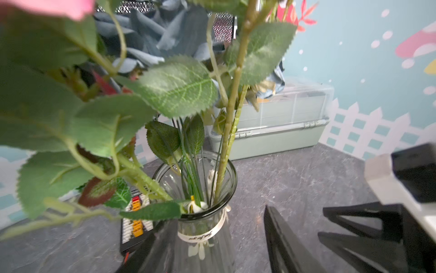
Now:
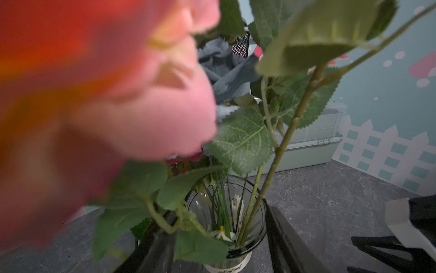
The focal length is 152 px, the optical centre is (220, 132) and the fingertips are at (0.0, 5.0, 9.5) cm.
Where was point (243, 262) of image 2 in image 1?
[213, 229]
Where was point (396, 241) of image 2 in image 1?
[369, 207]
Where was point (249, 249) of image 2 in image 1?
[214, 211]
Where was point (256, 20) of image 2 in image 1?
out of view
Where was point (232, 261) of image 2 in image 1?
[201, 227]
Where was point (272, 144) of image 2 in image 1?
[215, 96]
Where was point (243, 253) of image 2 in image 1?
[207, 216]
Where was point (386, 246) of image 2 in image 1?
[357, 214]
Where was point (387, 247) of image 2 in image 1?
[358, 215]
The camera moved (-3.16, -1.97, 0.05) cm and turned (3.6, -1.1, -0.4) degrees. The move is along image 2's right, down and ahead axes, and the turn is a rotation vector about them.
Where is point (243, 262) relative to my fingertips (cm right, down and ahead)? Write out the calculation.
In image 1: (213, 229)
Lens distortion: small
With the camera's turn undone = (213, 229) rotated by (-3.6, 1.1, 0.4) degrees = (215, 243)
Parallax in x = 215 − 243 = -28 px
Pixels from centre = 215 − 220 = -5 px
Depth = (focal length × move right − pixels from centre × move ahead) / parallax = (152 × (-3.16) − (-5) × 0.05) / (-28) = (-480.32 − (-0.25)) / (-28) = -480.07 / (-28) = 17.1 cm
Right of the camera ≈ 2.6 cm
Down from the camera ≈ 13.6 cm
From the fingertips = (right, down, depth) − fingertips = (2.6, 13.6, 17.1) − (0.0, 5.0, 9.5) = (2.6, 8.6, 7.6) cm
If I closed now, would that point be between the fingertips? no
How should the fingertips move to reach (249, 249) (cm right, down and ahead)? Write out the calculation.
In image 1: (214, 211)
Lens distortion: small
With the camera's turn undone = (214, 211) rotated by (-3.6, 1.1, 0.4) degrees = (216, 223)
Parallax in x = 216 − 249 = -33 px
Pixels from centre = 216 − 220 = -4 px
Depth = (focal length × move right − pixels from centre × move ahead) / parallax = (152 × (-3.16) − (-4) × 0.05) / (-33) = (-480.32 − (-0.2)) / (-33) = -480.12 / (-33) = 14.5 cm
Right of the camera ≈ 2.8 cm
Down from the camera ≈ 10.4 cm
From the fingertips = (right, down, depth) − fingertips = (2.8, 10.4, 14.5) − (0.0, 5.0, 9.5) = (2.8, 5.4, 5.0) cm
If I closed now, would that point be between the fingertips? no
